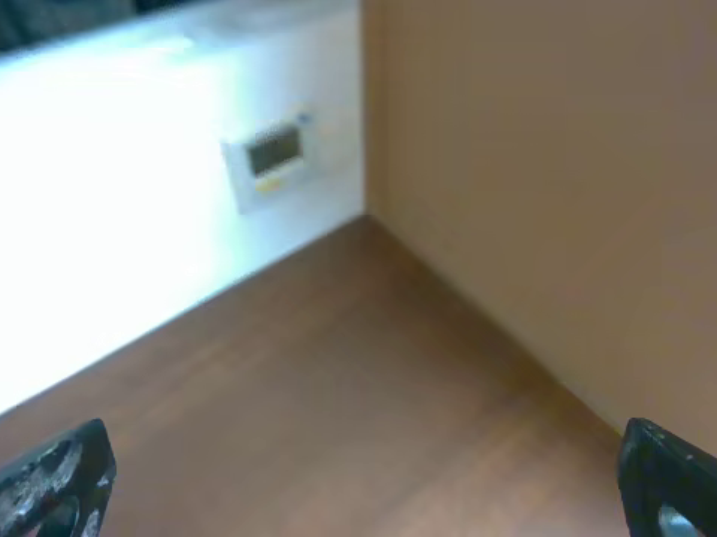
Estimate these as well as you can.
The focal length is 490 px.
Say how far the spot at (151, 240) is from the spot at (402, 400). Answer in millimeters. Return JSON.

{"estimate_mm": 394}

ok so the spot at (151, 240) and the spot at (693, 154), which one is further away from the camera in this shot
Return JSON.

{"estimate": "spot at (151, 240)"}

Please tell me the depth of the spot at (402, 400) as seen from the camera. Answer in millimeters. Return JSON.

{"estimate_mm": 664}

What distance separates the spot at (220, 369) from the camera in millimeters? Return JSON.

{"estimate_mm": 698}

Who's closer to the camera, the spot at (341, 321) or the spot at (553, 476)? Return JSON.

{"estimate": "spot at (553, 476)"}

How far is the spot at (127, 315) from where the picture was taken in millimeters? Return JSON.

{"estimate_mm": 685}

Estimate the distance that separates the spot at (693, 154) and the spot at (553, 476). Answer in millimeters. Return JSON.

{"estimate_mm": 410}

